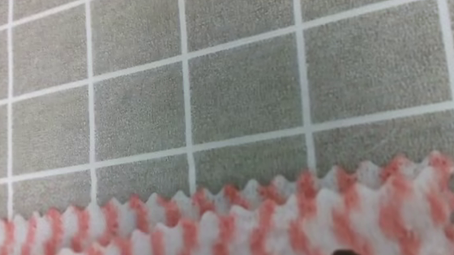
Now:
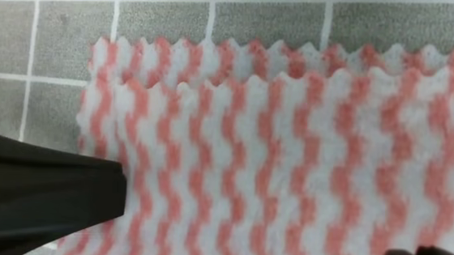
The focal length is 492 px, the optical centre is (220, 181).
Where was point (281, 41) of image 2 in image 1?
[155, 194]
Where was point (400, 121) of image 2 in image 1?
[267, 251]
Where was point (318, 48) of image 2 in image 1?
[188, 195]
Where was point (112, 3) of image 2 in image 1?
[5, 185]
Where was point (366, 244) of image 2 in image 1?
out of view
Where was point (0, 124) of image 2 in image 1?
out of view
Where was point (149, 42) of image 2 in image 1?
[42, 215]
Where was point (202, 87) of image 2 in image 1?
[92, 250]
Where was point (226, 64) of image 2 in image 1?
[112, 223]
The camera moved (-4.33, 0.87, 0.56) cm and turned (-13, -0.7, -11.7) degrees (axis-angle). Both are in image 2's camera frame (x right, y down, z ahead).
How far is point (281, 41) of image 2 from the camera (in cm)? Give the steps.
Same point in image 1: (155, 194)
Lens distortion: small
With the camera's turn undone = (155, 194) rotated by (13, 0.7, 11.7) degrees = (170, 69)
Parallax in x = 170 - 281 = -111 px
Pixels from centre = 170 - 220 = -50 px
Depth = (focal length * move right - pixels from centre * move ahead) / parallax = (492 * (-4.33) - (-50) * 0.56) / (-111) = (-2130.36 - (-28)) / (-111) = -2102.36 / (-111) = 18.9 cm
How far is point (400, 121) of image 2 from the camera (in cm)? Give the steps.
Same point in image 1: (267, 251)
Lens distortion: small
With the camera's turn undone = (267, 251) rotated by (13, 0.7, 11.7) degrees = (269, 148)
Parallax in x = 269 - 400 = -131 px
Pixels from centre = 269 - 220 = 49 px
Depth = (focal length * move right - pixels from centre * move ahead) / parallax = (492 * (-4.33) - 49 * 0.56) / (-131) = (-2130.36 - 27.44) / (-131) = -2157.8 / (-131) = 16.5 cm
